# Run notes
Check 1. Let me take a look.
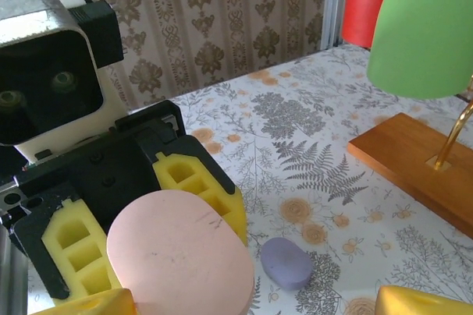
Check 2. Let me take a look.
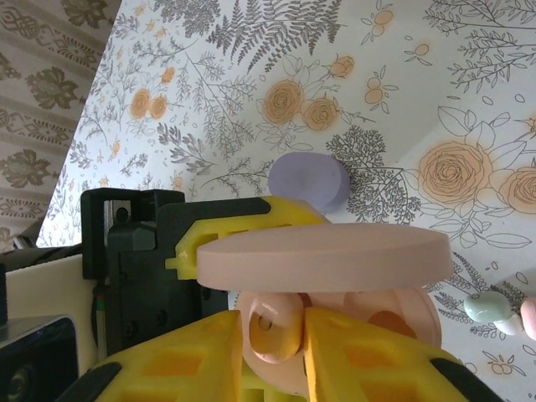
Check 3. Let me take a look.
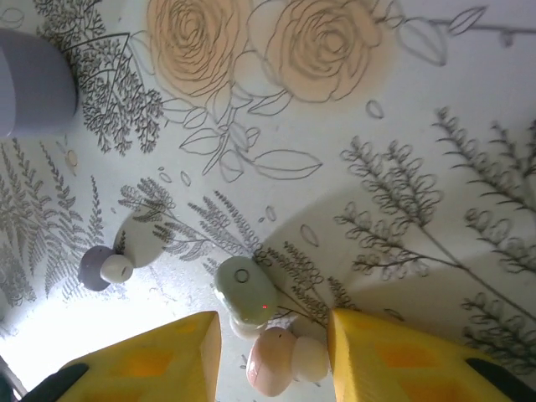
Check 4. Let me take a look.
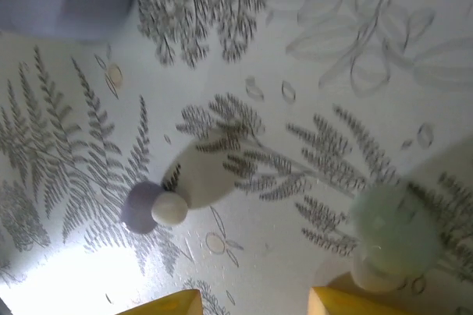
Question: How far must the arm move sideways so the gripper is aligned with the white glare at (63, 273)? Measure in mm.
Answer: 116 millimeters left

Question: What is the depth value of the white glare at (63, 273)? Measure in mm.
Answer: 185 millimeters

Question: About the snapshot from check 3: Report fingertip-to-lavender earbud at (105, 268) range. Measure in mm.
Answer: 80 millimeters

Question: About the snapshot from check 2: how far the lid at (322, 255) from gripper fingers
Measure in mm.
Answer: 43 millimeters

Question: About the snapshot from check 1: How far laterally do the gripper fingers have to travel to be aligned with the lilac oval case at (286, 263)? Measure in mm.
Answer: 36 millimeters right

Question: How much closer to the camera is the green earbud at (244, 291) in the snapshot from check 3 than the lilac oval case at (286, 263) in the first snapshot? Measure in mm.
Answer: 220 millimeters

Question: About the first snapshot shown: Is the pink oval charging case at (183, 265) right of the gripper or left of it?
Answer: left

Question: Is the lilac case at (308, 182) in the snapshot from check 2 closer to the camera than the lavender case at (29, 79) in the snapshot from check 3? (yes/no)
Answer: no

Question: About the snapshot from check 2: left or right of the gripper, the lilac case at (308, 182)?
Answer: right

